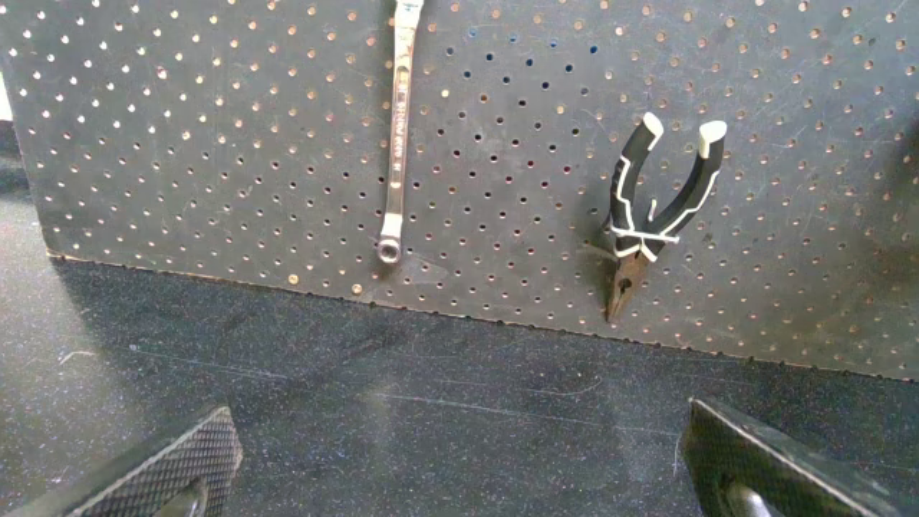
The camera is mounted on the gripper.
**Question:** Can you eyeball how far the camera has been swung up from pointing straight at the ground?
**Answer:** 60 degrees.

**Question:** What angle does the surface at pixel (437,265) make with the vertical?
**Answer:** 6 degrees.

